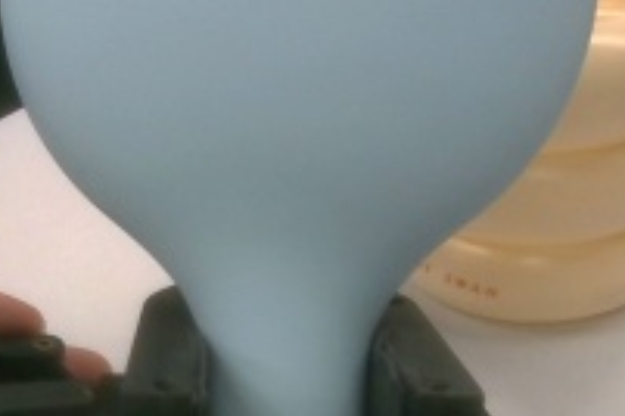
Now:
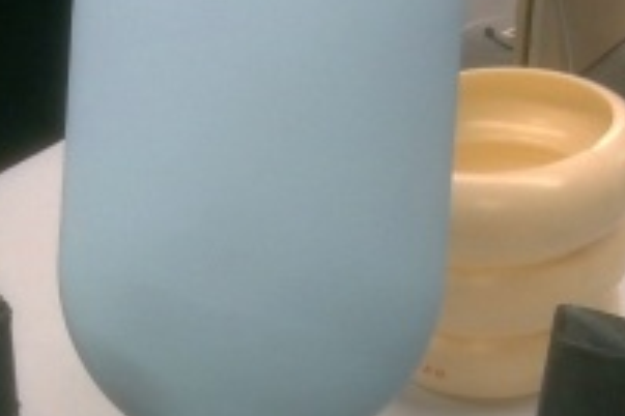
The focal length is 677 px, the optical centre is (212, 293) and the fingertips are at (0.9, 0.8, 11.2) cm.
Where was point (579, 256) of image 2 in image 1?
out of view
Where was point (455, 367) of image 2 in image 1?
[507, 286]
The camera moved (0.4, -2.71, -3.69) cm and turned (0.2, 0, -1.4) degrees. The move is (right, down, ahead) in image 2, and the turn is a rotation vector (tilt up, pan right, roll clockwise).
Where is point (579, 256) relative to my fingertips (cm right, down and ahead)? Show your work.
In image 1: out of view, so can't triangulate
Depth ≈ 22.1 cm
Right of the camera = (x - centre x) · depth / focal length = (579 - 212) · 22.1 / 677 = 12.0 cm
Down from the camera = (y - centre y) · depth / focal length = (256 - 293) · 22.1 / 677 = -1.2 cm
Offset = (right, down, depth) - fingertips = (12.0, -1.2, 22.1) - (0.9, 0.8, 11.2) = (11.1, -2.0, 10.9) cm
If I closed now, would that point be between the fingertips? no
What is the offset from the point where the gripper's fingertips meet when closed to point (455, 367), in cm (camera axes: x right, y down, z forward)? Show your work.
In image 1: (507, 286)
Lens distortion: small
Corrected for the turn = (507, 286) rotated by (-0.2, 0, 1.4) degrees = (507, 296)
Disparity in y = 296 - 367 = -71 px
Pixels from centre = 296 - 293 = 3 px
Depth = (focal length · move down - pixels from centre · move ahead) / disparity = (677 · (-2.71) - 3 · (-3.69)) / (-71) = (-1834.67 - (-11.07)) / (-71) = -1823.6 / (-71) = 25.7 cm
Right of the camera = (x - centre x) · depth / focal length = (455 - 212) · 25.7 / 677 = 9.2 cm
Down from the camera = (y - centre y) · depth / focal length = (367 - 293) · 25.7 / 677 = 2.8 cm
Offset = (right, down, depth) - fingertips = (9.2, 2.8, 25.7) - (0.9, 0.8, 11.2) = (8.3, 2.0, 14.5) cm
If I closed now, would that point be between the fingertips? no
